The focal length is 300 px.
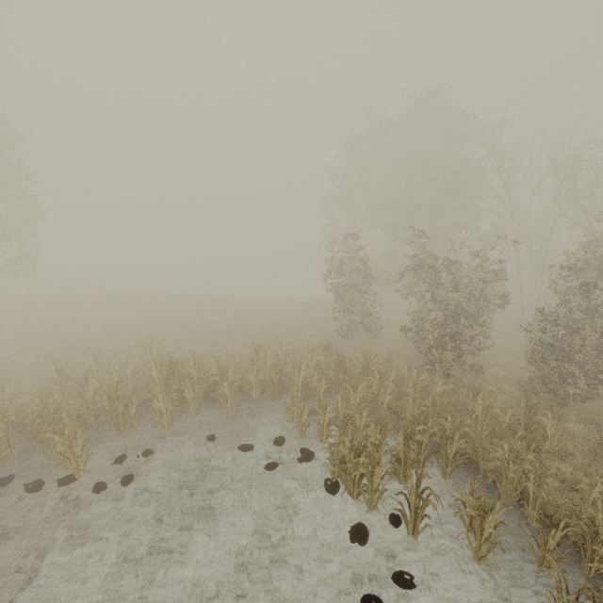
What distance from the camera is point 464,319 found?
479 inches

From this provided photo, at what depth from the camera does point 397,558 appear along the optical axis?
20.5 feet

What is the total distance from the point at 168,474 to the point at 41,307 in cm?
2217

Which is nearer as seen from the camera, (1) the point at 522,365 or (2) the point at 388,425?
(2) the point at 388,425

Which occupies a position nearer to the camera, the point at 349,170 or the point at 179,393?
the point at 179,393

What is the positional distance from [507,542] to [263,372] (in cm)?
794

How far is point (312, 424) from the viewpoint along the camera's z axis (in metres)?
10.3

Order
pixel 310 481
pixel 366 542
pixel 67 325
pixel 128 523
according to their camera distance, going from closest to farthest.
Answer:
pixel 366 542 < pixel 128 523 < pixel 310 481 < pixel 67 325

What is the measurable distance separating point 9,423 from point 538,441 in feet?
48.5

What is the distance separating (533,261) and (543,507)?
1722cm

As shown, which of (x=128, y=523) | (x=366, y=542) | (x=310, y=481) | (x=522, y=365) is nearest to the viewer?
(x=366, y=542)

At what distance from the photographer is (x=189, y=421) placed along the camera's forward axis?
1030 centimetres

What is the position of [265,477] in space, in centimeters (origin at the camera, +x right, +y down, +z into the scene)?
(-98, 475, 815)

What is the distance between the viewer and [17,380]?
1191 centimetres

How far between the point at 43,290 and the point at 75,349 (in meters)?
18.6

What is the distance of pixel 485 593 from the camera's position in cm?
565

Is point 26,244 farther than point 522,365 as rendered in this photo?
Yes

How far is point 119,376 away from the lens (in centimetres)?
1125

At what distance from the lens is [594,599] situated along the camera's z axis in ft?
14.3
